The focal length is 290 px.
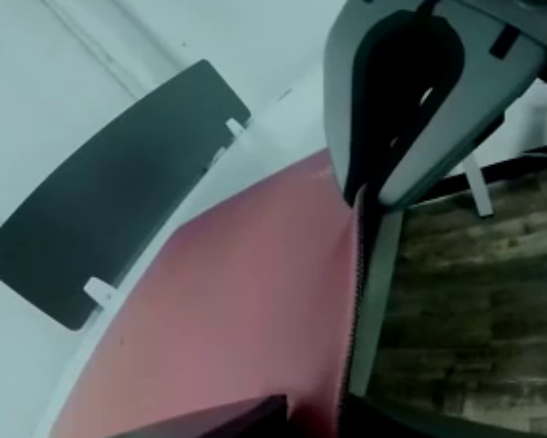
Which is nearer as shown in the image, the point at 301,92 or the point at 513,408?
the point at 513,408

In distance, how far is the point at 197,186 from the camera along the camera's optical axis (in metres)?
0.726

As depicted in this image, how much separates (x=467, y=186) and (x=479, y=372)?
0.780 m

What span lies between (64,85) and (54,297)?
1.916 ft

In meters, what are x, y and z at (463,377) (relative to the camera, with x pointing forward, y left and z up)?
(0.608, -0.512, -0.427)

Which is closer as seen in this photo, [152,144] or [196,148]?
[152,144]

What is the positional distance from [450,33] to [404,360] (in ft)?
2.989

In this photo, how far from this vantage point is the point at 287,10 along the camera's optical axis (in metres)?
0.803

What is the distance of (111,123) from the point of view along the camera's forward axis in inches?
24.57

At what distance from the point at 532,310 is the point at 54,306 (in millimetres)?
1144

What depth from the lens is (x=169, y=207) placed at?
690 millimetres

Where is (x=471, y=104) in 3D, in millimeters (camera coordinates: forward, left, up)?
(94, -74, 47)

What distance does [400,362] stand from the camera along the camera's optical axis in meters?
0.773

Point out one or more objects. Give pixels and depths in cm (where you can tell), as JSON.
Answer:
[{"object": "dark flat sheet", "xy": [109, 194], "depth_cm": 59.6}, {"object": "wood floor", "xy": [540, 282], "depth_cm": 62.6}, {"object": "red desk mat", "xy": [217, 320]}]

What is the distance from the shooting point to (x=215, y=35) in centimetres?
89.5

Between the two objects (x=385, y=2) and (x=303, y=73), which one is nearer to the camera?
(x=385, y=2)

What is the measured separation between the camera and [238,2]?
81.8 centimetres

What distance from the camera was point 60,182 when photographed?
1.726 feet
